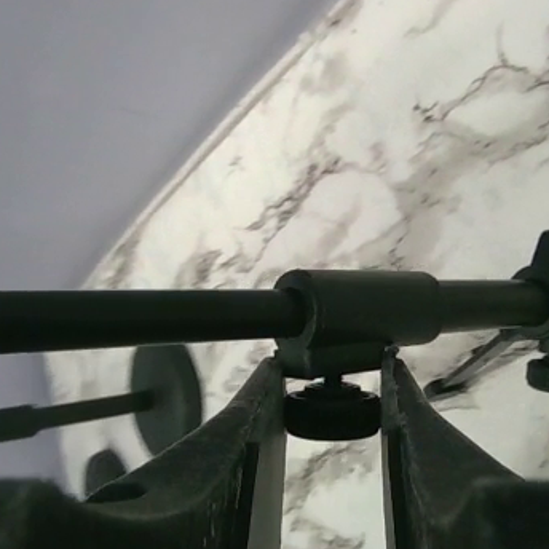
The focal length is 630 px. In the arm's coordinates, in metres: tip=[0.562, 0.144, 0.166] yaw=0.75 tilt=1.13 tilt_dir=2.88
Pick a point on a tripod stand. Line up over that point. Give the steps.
Tripod stand: at (359, 307)
Going straight down, the gripper lands at: (533, 350)
Offset right in the picture ≈ 0.016 m, ignoring height (the point only appears left of the landing spot because of the viewpoint)
Offset up in the picture ≈ 0.017 m
Picture right, in the arm's axes = (cos(yaw), sin(yaw)) = (cos(0.75), sin(0.75)) = (0.732, 0.682)
Picture up, in the arm's axes = (-sin(yaw), cos(yaw)) = (-0.682, 0.732)
Move = offset right × picture right + offset up × picture up = 0.016 × (0.732, 0.682) + 0.017 × (-0.682, 0.732) = (0.000, 0.023) m
New position = tip + move = (0.562, 0.144) + (0.000, 0.023) = (0.562, 0.167) m
Distance to move = √(0.000² + 0.023²) = 0.023 m
Lined up to begin with (within 0.02 m)? 0.023 ≥ 0.02, so no
